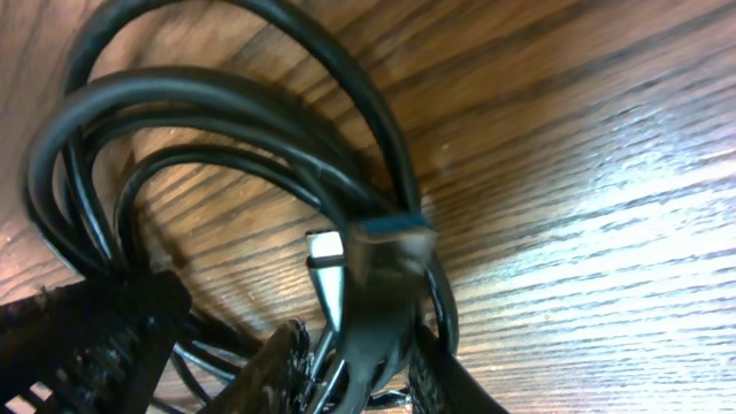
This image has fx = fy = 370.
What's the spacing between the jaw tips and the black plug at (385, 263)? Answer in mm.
roughly 32 millimetres

